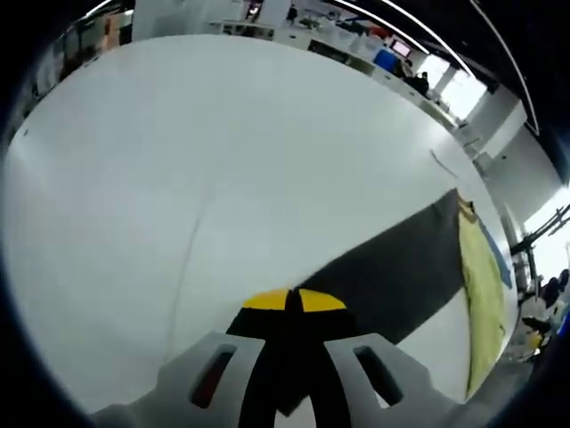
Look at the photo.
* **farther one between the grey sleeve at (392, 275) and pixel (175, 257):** The grey sleeve at (392, 275).
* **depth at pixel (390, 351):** 45 mm.
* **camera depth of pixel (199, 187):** 143 mm.
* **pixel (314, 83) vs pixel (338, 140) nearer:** Pixel (338, 140).
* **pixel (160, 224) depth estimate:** 117 mm.
